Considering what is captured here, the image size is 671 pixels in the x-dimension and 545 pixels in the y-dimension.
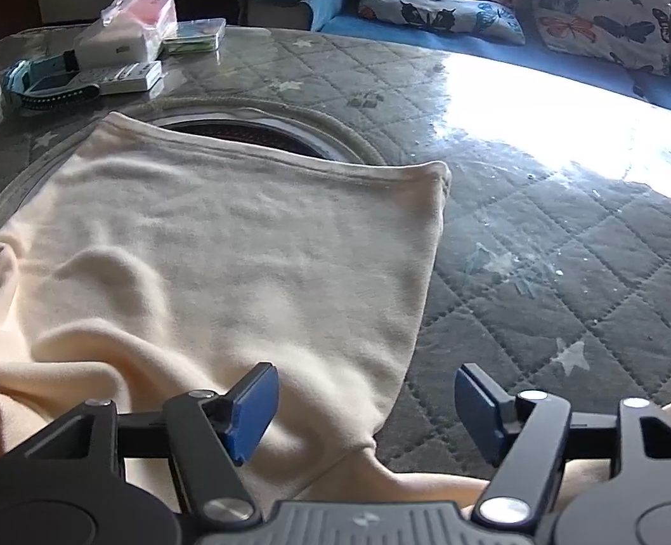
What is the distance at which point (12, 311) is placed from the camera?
22.3 centimetres

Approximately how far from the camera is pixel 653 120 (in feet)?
1.362

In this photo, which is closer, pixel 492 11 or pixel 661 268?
pixel 661 268

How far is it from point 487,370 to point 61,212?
0.926 feet

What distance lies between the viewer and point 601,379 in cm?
20.8

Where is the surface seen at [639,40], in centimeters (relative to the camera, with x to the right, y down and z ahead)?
(115.3, -89.1, 136.7)

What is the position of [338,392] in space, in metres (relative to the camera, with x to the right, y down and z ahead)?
(0.001, 0.051, 0.196)

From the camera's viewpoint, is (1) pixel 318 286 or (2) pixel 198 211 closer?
(1) pixel 318 286

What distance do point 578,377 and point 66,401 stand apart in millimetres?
244

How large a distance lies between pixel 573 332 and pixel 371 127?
0.218 meters

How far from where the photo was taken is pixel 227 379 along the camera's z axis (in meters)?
0.204

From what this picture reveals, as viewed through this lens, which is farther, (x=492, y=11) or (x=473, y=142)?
(x=492, y=11)

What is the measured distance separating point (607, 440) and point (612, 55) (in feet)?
6.019

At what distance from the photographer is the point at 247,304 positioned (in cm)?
23.7

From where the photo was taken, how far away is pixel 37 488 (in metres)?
0.056

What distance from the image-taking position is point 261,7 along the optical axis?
1.188 meters

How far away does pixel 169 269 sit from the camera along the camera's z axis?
0.825 feet
